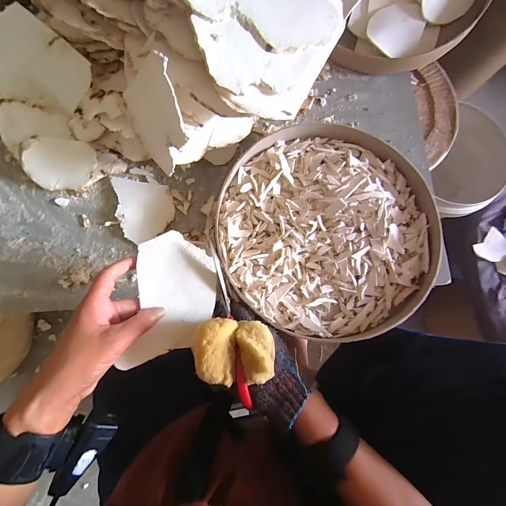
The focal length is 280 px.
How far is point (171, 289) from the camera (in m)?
0.296
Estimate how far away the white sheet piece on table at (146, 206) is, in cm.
40.5
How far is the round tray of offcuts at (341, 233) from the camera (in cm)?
40.0
